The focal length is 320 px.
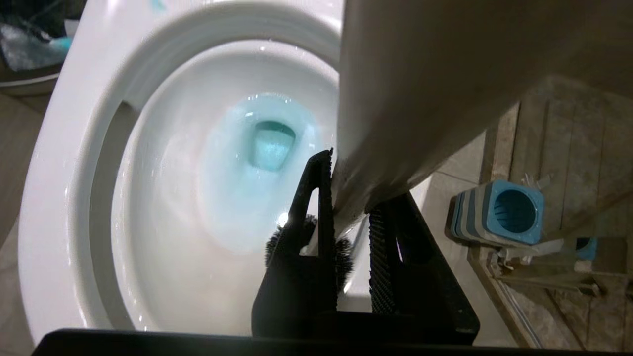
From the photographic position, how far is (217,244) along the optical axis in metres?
0.394

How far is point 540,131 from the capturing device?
29.73 inches

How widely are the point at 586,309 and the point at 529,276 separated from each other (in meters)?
0.248

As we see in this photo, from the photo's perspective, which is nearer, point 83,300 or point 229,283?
point 83,300

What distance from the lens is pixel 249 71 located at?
41.9 centimetres

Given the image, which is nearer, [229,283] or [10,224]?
[229,283]

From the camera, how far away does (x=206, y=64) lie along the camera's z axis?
390 mm

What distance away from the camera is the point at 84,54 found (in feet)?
0.991

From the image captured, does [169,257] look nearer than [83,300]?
No

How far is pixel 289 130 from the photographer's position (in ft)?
1.626

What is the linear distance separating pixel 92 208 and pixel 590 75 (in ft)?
3.397

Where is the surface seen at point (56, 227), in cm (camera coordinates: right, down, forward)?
(-22.7, 4.3, 27.1)

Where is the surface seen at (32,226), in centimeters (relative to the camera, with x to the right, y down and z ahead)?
(-24.6, 4.2, 26.9)

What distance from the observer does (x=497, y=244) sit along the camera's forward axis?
2.065 ft

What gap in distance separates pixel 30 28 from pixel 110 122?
362 mm

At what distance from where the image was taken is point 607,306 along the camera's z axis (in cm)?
68.2

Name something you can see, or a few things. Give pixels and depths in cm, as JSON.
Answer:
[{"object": "blue-and-grey striped holder", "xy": [499, 213], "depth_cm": 57.2}]

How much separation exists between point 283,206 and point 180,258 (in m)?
0.150
